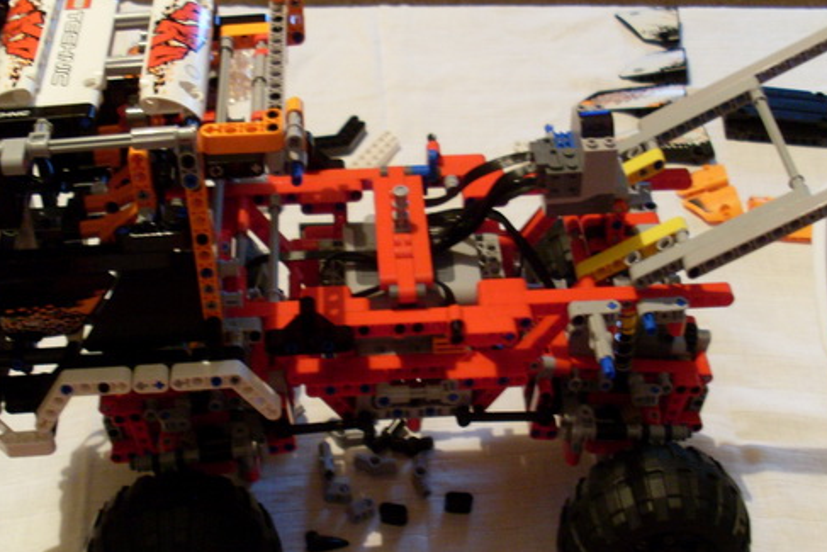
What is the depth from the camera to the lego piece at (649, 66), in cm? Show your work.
Edges: (619, 75), (687, 74)
Actual span parallel to the image plane ≈ 5.8 cm
Span in pixels = √((687 - 619)² + (75 - 74)²) = 68 px
Focal length ≈ 1190 px
Distance from the camera = focal length · actual span / span in pixels = 1190 · 5.8 / 68 = 101.5 cm
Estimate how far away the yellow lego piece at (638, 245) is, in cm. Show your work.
Edges: (578, 279), (686, 224)
Actual span parallel to the image plane ≈ 5.9 cm
Span in pixels = √((686 - 578)² + (279 - 224)²) = 121 px
Distance from the camera = focal length · actual span / span in pixels = 1190 · 5.9 / 121 = 58.0 cm
